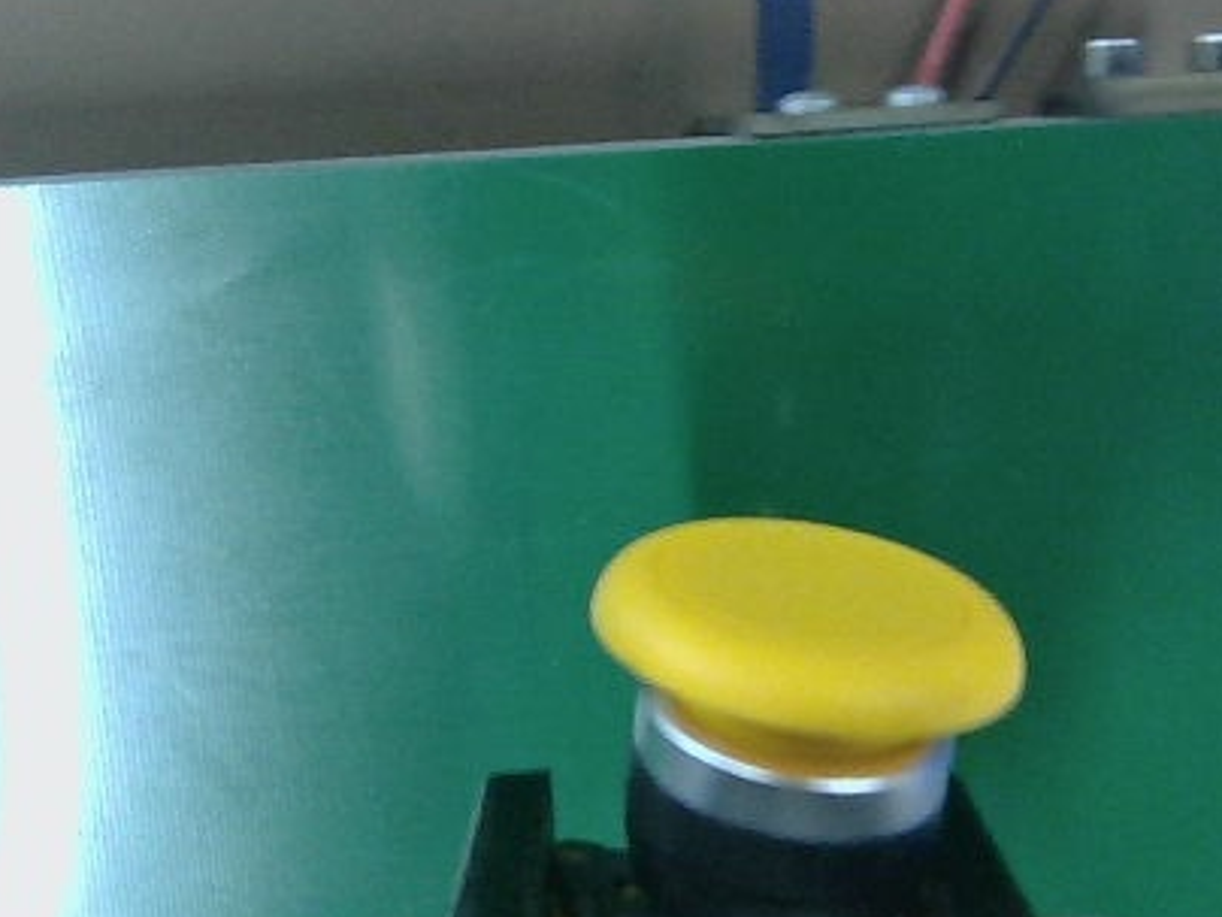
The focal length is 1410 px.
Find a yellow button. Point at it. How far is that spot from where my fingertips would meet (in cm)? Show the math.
Where the fingertips would meet: at (720, 857), depth ≈ 16.0 cm
Yellow button: at (809, 646), depth ≈ 13.5 cm
Forward = object depth − fingertip depth = 13.5 − 16.0 = -2.5 cm
Right of the fingertips ≈ 0.7 cm
Down from the fingertips ≈ -2.9 cm
Distance = √(forward² + right² + down²) = √((-2.5)² + 0.7² + (-2.9)²) = 3.9 cm
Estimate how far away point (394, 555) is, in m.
0.20
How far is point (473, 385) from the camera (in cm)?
19.5
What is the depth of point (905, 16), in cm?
25.3
